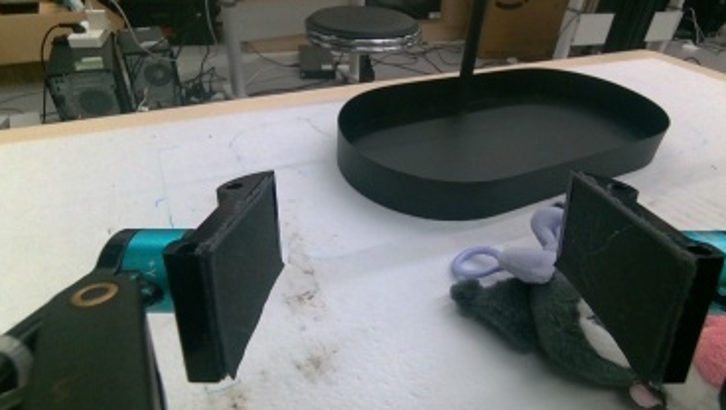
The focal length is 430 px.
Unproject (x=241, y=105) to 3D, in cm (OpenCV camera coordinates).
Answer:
(-11.6, -9.6, 41.4)

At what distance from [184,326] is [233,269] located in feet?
0.042

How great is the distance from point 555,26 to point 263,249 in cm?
268.1

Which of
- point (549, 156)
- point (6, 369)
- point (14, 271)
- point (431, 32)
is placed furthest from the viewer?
point (431, 32)

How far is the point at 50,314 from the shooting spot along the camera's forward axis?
0.210 feet

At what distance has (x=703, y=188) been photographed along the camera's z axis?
12.42 inches

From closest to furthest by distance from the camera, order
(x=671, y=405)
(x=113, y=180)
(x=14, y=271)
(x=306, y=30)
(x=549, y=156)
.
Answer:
1. (x=671, y=405)
2. (x=14, y=271)
3. (x=113, y=180)
4. (x=549, y=156)
5. (x=306, y=30)

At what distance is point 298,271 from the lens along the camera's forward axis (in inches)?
9.23

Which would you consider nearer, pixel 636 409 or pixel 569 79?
pixel 636 409

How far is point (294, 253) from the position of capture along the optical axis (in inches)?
9.68

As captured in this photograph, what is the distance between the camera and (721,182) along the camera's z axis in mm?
324

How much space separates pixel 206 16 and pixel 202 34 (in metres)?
0.105

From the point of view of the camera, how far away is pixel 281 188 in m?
0.297

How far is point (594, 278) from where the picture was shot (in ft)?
0.296

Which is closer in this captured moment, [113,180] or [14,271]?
[14,271]

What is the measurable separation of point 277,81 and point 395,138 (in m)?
1.859

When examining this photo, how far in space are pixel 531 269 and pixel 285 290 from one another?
0.121 m

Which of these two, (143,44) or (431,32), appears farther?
(431,32)

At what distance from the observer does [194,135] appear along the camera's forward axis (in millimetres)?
354

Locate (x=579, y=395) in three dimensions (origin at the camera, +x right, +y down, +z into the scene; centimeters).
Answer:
(9.3, 8.2, 18.0)

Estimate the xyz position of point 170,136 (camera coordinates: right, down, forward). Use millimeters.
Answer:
(-155, -55, 351)

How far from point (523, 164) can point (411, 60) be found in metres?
2.311

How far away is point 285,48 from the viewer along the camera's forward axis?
2384mm
